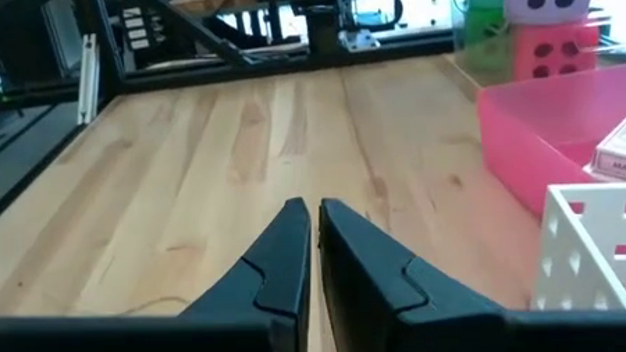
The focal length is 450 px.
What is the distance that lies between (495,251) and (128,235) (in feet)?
0.966

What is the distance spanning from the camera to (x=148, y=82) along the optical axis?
2.402 feet

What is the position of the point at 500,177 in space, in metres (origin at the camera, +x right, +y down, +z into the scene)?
(0.159, 0.001, 0.401)

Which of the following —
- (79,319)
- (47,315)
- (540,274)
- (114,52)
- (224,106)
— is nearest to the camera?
(79,319)

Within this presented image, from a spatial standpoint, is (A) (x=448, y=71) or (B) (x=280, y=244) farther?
(A) (x=448, y=71)

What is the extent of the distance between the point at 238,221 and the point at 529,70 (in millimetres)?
372

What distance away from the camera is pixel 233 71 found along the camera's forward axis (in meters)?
0.726

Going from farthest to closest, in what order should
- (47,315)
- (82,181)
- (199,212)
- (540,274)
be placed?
(82,181), (199,212), (47,315), (540,274)

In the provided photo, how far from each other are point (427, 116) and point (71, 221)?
39.5 centimetres

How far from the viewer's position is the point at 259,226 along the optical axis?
0.383m

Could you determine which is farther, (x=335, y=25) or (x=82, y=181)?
(x=335, y=25)

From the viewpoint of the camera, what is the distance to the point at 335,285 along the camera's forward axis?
0.092 m

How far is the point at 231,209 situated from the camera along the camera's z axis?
407 mm

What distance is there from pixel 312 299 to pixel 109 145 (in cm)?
38.5

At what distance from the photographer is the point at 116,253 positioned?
0.367 m

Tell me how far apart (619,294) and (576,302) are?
0.028 metres

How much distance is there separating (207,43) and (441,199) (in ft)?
1.554

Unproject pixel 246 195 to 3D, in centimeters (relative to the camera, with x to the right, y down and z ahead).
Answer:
(-6.3, 1.8, 42.6)

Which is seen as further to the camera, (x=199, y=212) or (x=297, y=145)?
(x=297, y=145)

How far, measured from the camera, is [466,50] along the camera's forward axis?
0.632m

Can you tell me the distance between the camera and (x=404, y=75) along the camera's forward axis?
65.8 cm

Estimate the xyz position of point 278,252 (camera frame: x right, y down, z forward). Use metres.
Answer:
(-0.006, 0.013, 0.078)

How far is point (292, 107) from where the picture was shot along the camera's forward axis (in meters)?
0.600
